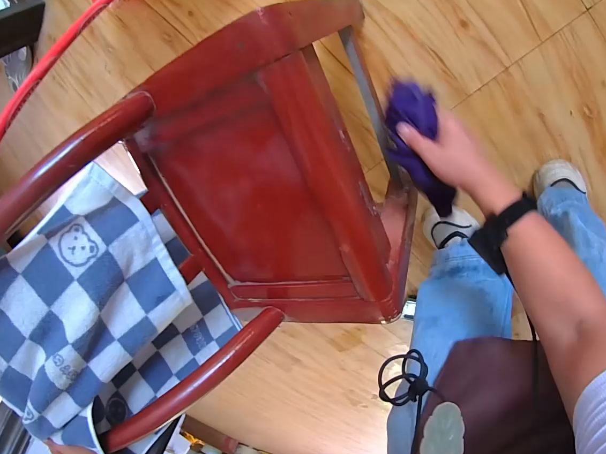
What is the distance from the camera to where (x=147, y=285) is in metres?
0.388

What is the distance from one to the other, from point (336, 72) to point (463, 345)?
48.4 cm

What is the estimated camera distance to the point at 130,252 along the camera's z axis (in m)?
0.360

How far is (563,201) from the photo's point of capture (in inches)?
16.36

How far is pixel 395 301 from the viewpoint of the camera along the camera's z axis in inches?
14.83

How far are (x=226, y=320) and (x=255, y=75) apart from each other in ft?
1.629

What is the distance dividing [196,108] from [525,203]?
0.354m

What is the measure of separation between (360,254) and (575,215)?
36.4cm

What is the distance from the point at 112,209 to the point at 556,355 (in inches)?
19.83

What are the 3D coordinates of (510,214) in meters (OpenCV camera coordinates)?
(0.210, -0.010, 0.287)

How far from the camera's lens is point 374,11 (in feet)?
1.423

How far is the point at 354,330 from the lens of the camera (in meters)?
0.998

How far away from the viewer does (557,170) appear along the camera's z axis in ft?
1.472

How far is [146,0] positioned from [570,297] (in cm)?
86.0

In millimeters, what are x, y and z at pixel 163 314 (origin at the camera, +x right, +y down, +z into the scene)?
(-187, 116, 398)

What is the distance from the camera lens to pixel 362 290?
1.205 feet

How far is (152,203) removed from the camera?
0.398 m

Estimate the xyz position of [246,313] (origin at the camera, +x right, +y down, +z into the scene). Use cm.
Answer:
(-8.8, 13.2, 48.8)
